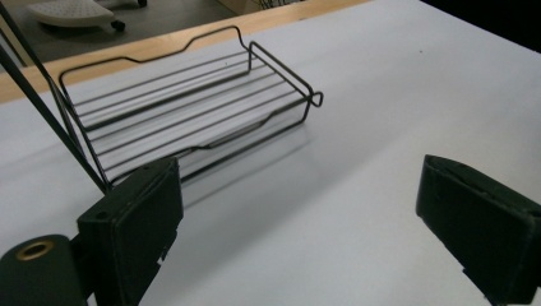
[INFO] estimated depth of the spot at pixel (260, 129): 0.30 m
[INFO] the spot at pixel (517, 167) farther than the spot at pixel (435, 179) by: 0.21 m
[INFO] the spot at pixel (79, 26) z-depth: 1.41 m
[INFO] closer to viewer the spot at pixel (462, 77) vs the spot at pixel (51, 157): the spot at pixel (51, 157)
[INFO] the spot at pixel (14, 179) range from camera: 0.23 m
